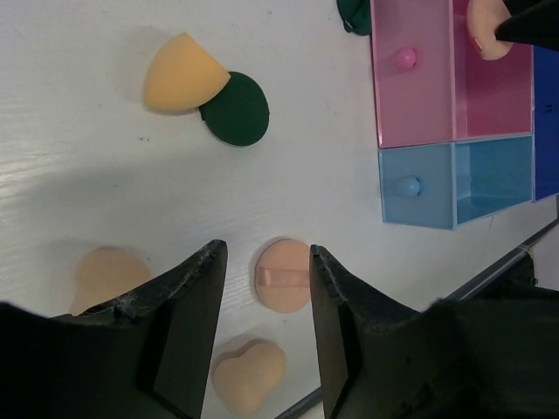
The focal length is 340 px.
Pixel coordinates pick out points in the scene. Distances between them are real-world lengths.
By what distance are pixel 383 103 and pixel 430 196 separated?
0.324 feet

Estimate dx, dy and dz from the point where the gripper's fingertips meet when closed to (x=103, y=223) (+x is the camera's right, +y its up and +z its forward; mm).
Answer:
(-100, 11, 56)

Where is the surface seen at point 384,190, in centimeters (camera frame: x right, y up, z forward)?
(10.4, 2.2, 33.9)

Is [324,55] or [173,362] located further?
[324,55]

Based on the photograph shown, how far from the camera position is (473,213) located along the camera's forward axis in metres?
0.336

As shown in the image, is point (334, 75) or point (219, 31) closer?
point (219, 31)

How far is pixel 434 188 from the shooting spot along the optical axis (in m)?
0.295

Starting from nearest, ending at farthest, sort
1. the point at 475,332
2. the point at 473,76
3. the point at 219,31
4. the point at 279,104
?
the point at 475,332, the point at 219,31, the point at 279,104, the point at 473,76

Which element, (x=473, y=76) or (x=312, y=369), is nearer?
(x=312, y=369)

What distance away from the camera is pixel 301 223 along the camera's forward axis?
0.289 metres

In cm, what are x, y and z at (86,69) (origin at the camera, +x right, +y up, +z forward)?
(-11.2, 8.3, 19.7)

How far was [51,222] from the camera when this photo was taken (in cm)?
19.1

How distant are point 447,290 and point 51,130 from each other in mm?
430

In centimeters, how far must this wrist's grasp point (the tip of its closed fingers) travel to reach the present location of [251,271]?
11.9

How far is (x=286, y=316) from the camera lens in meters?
0.285

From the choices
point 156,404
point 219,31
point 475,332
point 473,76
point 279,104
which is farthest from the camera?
point 473,76

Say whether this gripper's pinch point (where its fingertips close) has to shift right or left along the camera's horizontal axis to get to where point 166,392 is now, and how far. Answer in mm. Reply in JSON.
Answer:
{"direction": "left", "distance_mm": 20}

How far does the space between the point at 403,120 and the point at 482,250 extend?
26.7cm

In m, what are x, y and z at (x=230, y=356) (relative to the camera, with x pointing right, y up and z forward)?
(-0.037, -0.108, 0.256)

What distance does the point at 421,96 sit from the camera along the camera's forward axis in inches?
11.44

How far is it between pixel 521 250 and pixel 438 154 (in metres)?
0.366

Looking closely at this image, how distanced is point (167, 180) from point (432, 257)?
0.315m

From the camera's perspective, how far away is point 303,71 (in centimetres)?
28.3

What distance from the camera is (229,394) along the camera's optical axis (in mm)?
232

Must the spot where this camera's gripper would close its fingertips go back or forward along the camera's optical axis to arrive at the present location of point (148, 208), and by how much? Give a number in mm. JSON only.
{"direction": "forward", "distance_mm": 70}

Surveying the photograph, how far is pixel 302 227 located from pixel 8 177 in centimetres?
19.9

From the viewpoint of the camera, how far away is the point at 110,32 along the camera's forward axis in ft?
0.665
